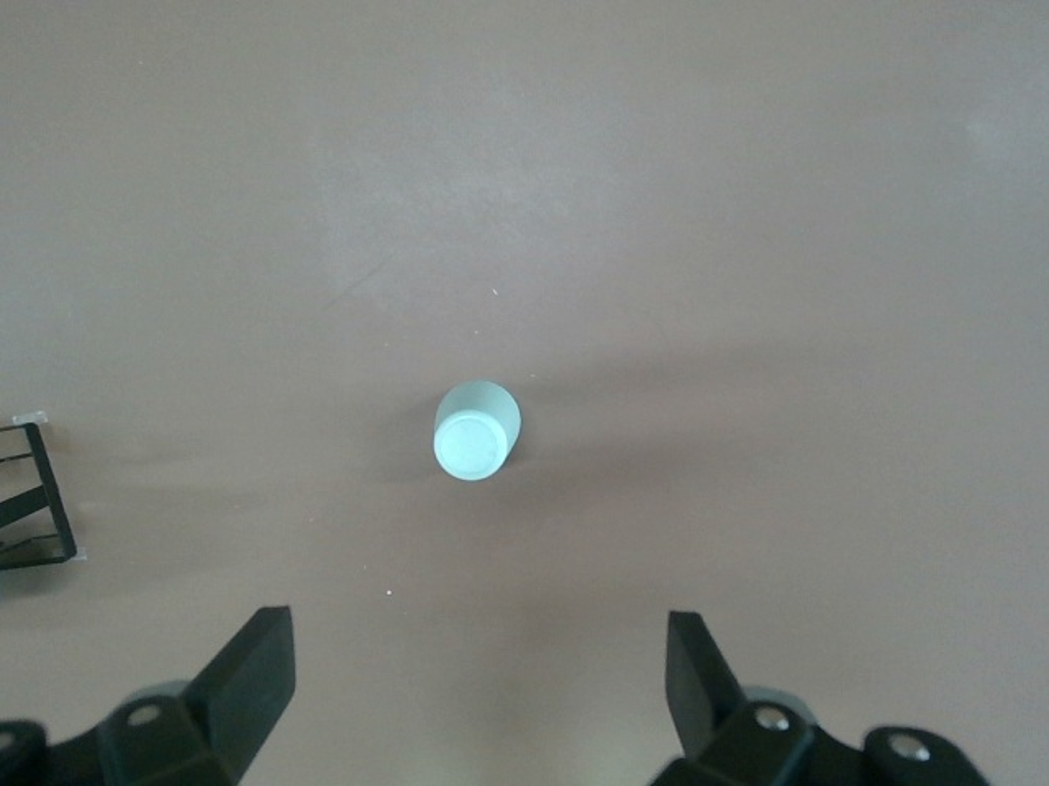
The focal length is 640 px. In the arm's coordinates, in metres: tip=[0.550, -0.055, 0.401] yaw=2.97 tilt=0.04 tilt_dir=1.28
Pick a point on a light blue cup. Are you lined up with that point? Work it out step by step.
Light blue cup: pixel (479, 416)
Spot straight below the gripper: (514, 390)
Gap right in the picture: about -0.025 m
Gap up in the picture: about -0.007 m
Picture right, in the arm's axes = (cos(yaw), sin(yaw)) = (cos(2.97), sin(2.97)) = (-0.985, 0.171)
Picture up, in the arm's axes = (-sin(yaw), cos(yaw)) = (-0.171, -0.985)
Move = gap right * picture right + gap up * picture up = -0.025 * (-0.985, 0.171) + (-0.007) * (-0.171, -0.985) = (0.026, 0.003) m
Target = tip + move = (0.550, -0.055) + (0.026, 0.003) = (0.576, -0.052) m
Distance to move = sqrt(0.026^2 + 0.003^2) = 0.026 m
Lined up (within 0.02 m)? 0.026 >= 0.02, so no
